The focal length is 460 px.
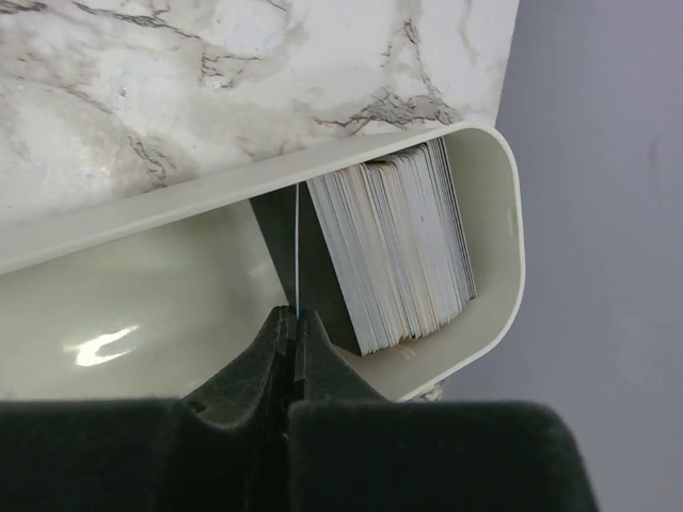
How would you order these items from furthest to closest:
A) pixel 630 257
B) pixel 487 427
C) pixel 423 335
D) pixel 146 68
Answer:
1. pixel 630 257
2. pixel 423 335
3. pixel 146 68
4. pixel 487 427

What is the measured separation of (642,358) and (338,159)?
0.208m

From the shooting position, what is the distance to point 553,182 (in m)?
0.309

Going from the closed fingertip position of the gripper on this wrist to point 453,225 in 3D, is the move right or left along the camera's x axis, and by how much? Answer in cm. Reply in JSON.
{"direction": "right", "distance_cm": 6.4}

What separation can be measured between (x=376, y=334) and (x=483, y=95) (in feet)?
0.607

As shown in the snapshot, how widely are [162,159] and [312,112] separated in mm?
79

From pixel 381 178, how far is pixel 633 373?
7.47 inches

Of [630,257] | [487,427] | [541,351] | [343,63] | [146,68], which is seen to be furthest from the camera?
[541,351]

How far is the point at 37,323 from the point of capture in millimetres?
177

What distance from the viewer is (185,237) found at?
205 mm

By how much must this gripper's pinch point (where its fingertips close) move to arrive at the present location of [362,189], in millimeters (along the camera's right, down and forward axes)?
(22, -46, 38)

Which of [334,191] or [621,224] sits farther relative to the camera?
[621,224]

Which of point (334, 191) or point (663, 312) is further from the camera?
point (663, 312)

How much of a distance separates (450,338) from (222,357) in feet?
0.358

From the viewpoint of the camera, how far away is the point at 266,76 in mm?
216

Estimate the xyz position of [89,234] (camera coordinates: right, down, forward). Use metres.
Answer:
(-0.085, -0.007, 0.151)

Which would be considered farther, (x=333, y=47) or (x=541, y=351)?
(x=541, y=351)

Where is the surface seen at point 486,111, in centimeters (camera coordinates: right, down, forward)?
(9.3, -9.3, 30.4)

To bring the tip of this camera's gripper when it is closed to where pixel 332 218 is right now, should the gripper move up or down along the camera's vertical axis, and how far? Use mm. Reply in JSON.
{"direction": "up", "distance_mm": 35}

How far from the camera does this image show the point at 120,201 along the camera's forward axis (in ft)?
0.615

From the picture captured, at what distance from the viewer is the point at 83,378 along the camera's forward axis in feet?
0.624

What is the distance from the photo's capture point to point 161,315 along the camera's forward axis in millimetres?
205

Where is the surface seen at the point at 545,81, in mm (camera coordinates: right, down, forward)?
(137, -118, 319)

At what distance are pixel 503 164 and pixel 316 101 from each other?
9.6cm

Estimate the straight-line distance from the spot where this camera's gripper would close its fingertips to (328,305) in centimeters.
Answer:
5.4

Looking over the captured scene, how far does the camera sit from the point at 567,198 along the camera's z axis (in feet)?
0.986

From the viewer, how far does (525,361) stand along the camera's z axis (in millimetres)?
316
